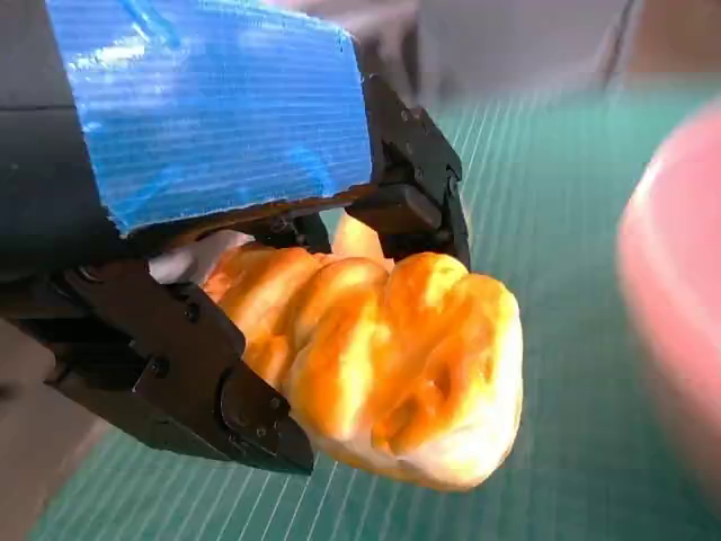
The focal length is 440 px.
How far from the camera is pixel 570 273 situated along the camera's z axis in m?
0.246

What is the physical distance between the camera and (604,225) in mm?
267

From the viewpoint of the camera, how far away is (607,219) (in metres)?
0.270

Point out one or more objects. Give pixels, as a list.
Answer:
- golden twisted bread [394, 361]

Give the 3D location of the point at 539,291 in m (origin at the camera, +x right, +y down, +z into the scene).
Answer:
(0.099, 0.010, 0.242)

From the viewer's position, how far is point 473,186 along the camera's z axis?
32.8 cm

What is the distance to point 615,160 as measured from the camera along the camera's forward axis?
31.2cm

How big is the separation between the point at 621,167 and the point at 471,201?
4.13 inches

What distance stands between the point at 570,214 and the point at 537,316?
3.53 inches

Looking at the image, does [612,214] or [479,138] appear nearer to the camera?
[612,214]

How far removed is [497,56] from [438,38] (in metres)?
0.119

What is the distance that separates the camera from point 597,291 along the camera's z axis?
0.233 metres

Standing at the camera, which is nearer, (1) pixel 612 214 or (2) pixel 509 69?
(1) pixel 612 214

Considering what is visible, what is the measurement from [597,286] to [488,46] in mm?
736

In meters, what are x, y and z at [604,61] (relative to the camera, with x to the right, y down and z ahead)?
(0.485, -0.419, 0.865)

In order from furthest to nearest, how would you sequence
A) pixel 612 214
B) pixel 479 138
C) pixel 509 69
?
pixel 509 69 → pixel 479 138 → pixel 612 214

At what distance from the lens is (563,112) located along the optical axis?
0.379m

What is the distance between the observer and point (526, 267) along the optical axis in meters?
0.257
